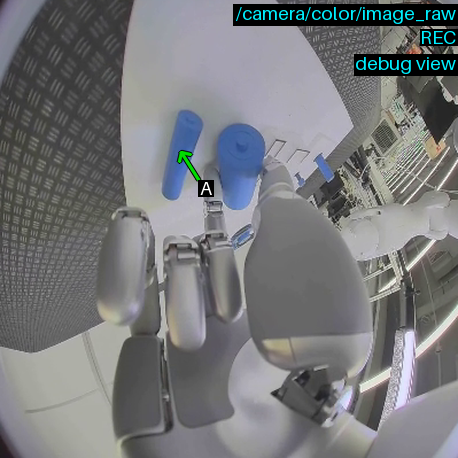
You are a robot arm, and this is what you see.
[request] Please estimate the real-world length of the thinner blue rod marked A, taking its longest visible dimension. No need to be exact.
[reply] Around 0.05m, longest side.
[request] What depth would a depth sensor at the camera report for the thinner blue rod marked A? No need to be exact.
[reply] The depth is 0.08m.
